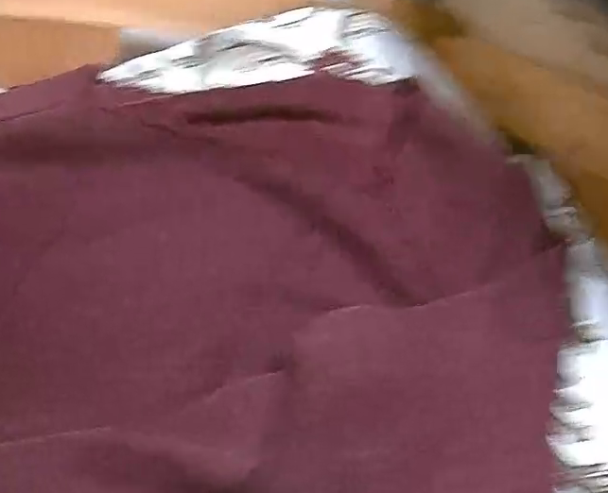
How far are the point at [429, 195] and the point at [507, 98] from each other? Measure in mm. Number only.
Answer:
156
Compare the depth of the point at [507, 98] and the point at [430, 302]. Which is farther?
Answer:
point at [507, 98]
Which is farther away in this picture, the point at [85, 368] or the point at [231, 6]?
Answer:
point at [231, 6]
Estimate the real-world distance between the point at [55, 430] and the point at [363, 420]. Measure in mm. Number only.
Answer:
120
For this photo, is the point at [429, 195] or the point at [363, 420] closer to the camera?
Answer:
point at [363, 420]
